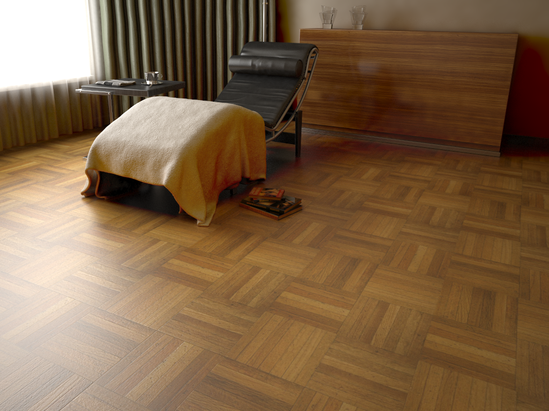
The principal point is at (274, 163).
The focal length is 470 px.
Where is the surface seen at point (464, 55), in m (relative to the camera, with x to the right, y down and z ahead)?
(1.40, -0.80, 3.50)

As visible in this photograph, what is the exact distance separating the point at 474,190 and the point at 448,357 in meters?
1.64

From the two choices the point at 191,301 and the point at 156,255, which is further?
the point at 156,255

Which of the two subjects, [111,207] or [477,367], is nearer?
[477,367]

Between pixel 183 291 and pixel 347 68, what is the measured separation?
2.69 metres

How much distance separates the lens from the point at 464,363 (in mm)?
1406

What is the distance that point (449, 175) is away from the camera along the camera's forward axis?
3.12m

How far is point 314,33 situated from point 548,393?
10.5ft

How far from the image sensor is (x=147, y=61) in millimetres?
4078

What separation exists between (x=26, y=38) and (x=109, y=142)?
62.4 inches

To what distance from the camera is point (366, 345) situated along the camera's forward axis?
147 cm

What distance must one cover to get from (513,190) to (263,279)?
1830 millimetres

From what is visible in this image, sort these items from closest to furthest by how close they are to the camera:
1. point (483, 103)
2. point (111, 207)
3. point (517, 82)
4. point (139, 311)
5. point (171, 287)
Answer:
point (139, 311), point (171, 287), point (111, 207), point (483, 103), point (517, 82)

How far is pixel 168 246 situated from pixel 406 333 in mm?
1071

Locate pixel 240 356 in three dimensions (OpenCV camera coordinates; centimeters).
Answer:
(-10, 58, 142)

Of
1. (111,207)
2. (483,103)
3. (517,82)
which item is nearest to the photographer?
(111,207)

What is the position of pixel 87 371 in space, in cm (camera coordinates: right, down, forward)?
(-53, 59, 135)

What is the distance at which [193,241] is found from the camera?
7.02ft

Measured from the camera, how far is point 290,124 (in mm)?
4564

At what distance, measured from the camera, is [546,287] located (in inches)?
71.6

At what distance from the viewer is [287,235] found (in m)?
2.22

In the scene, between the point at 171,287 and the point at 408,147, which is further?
the point at 408,147

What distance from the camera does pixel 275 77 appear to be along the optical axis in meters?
3.48
